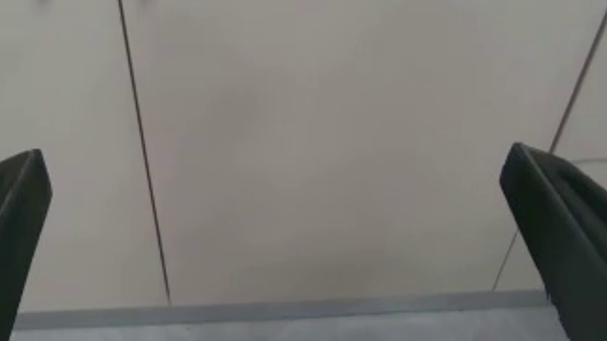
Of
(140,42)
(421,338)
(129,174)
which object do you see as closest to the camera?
(140,42)

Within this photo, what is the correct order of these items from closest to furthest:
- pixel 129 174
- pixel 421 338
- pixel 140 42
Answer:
pixel 140 42 < pixel 129 174 < pixel 421 338

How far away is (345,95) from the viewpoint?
558 millimetres

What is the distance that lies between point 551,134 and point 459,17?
17.7 cm

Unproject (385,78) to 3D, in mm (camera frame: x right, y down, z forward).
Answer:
(70, -81, 552)

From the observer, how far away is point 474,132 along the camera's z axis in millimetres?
609

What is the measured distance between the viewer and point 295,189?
626 millimetres

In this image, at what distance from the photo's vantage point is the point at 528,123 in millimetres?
611

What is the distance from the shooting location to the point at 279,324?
849 mm

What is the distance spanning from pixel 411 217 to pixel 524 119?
0.15m

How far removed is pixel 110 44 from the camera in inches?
19.25

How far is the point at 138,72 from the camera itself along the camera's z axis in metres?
0.51

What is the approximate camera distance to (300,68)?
53.3cm

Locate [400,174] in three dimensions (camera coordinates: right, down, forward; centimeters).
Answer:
(9.5, 0.4, 63.2)

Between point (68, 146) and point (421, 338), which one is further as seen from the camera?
point (421, 338)

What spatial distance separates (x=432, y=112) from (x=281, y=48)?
0.16 m

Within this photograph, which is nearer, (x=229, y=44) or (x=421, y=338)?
(x=229, y=44)

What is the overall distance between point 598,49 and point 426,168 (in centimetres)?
18.1

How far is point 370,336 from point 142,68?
509 mm

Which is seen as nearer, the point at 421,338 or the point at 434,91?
the point at 434,91

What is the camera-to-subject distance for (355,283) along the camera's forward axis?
744 mm

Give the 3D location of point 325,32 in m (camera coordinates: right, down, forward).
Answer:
(0.016, -0.113, 0.513)

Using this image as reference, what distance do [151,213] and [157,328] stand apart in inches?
10.83
